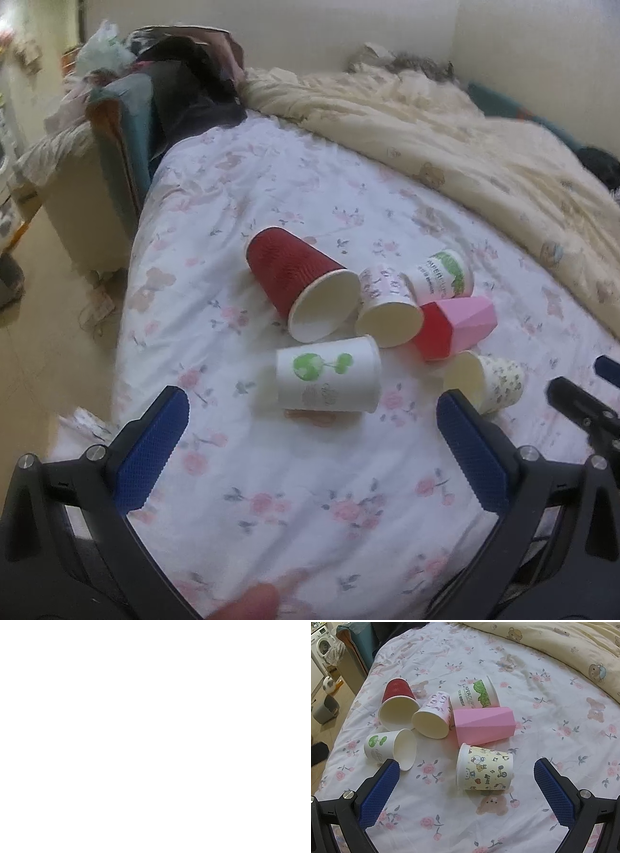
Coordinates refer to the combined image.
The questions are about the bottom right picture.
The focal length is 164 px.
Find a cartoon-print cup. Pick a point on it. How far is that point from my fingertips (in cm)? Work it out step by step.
Where the fingertips would meet: at (468, 758), depth ≈ 12.9 cm
Cartoon-print cup: at (484, 769), depth ≈ 19.6 cm
Forward = object depth − fingertip depth = 19.6 − 12.9 = 6.7 cm
Right of the fingertips ≈ 2.1 cm
Down from the fingertips ≈ 3.3 cm
Total distance = √(forward² + right² + down²) = √(6.7² + 2.1² + 3.3²) = 7.8 cm
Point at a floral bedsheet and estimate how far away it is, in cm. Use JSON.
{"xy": [553, 706], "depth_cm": 30.8}
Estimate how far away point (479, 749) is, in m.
0.219
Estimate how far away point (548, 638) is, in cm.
39.0
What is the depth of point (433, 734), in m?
0.300
